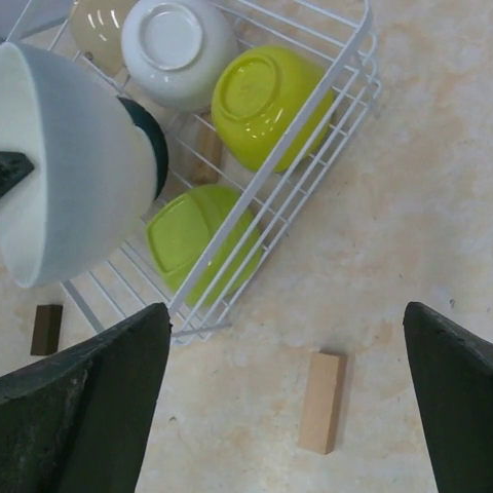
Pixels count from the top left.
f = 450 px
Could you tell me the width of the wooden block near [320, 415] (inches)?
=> The wooden block near [320, 415]: about 1.1 in.
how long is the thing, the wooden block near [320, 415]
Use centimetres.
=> Approximately 7.4 cm.
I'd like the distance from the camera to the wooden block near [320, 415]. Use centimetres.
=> Close to 34.6 cm.
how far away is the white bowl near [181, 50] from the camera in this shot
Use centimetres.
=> 39.3 cm, roughly.
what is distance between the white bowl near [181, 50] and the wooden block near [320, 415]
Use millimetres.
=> Close to 333 mm.
